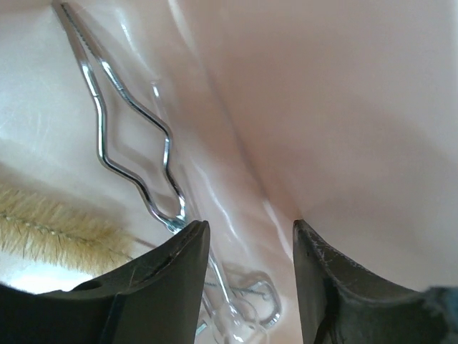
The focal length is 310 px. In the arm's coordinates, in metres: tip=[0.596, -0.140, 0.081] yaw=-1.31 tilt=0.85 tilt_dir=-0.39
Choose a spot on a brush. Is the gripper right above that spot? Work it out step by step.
Brush: pixel (16, 222)
Where the gripper would land: (209, 203)
Error right in the picture ≈ -0.093 m
Error up in the picture ≈ 0.005 m (as if seen from straight overhead; perspective puts the point's pixel below the landing spot)
Picture right, in the arm's axes = (cos(yaw), sin(yaw)) = (cos(-1.31), sin(-1.31)) = (0.258, -0.966)
Picture up, in the arm's axes = (-sin(yaw), cos(yaw)) = (0.966, 0.258)
Move = error right · picture right + error up · picture up = -0.093 · (0.258, -0.966) + 0.005 · (0.966, 0.258) = (-0.019, 0.091) m
Goal = tip + move = (0.596, -0.140) + (-0.019, 0.091) = (0.577, -0.049) m
Distance to move = √((-0.019)² + 0.091²) = 0.093 m
Lined up (within 0.02 m)? 0.093 ≥ 0.02, so no
